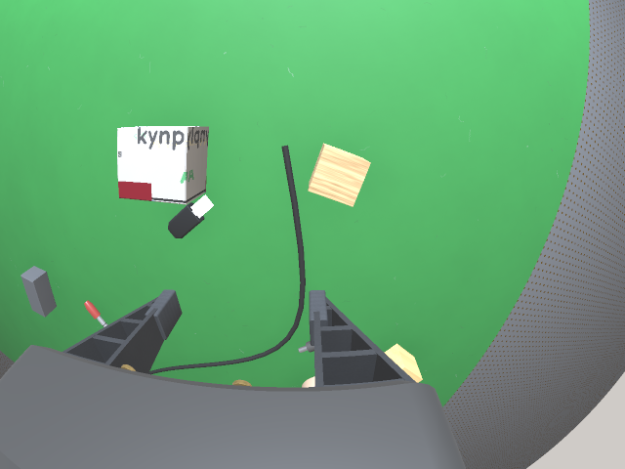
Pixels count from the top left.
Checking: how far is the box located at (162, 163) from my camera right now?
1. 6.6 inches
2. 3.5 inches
1
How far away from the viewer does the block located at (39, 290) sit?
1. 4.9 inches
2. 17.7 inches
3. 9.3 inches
3
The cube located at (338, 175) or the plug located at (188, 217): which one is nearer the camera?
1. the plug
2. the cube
2
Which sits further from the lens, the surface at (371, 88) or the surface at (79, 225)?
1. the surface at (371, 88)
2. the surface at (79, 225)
2
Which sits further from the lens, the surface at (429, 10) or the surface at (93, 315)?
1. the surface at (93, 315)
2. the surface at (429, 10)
1
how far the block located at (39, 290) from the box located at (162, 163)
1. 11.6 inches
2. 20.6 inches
1
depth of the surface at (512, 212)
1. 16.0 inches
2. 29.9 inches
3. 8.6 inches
3
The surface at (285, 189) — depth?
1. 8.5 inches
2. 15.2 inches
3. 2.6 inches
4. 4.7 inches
1
